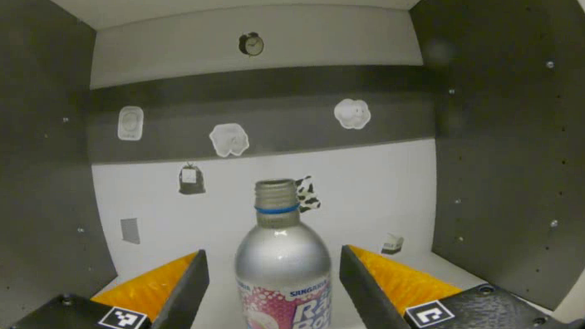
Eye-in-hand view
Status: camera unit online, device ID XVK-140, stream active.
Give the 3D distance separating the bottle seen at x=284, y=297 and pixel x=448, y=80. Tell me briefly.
Somewhere around 330 millimetres.
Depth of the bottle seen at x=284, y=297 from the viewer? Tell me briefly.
Around 138 millimetres.
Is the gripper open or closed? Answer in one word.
Open
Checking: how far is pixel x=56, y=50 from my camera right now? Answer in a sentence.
The camera is 189 millimetres from pixel x=56, y=50.
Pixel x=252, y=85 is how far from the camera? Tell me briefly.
Depth: 308 millimetres.
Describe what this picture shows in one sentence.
A silver bottle with a pink label and no cap stands between two orange and black gripper fingers, in front of a pale wall with a dark band and several small patches on it.
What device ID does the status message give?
The device ID is XVK-140.
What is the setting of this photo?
It is an enclosed space with dark side panels and a pale back wall that has a dark band across it.
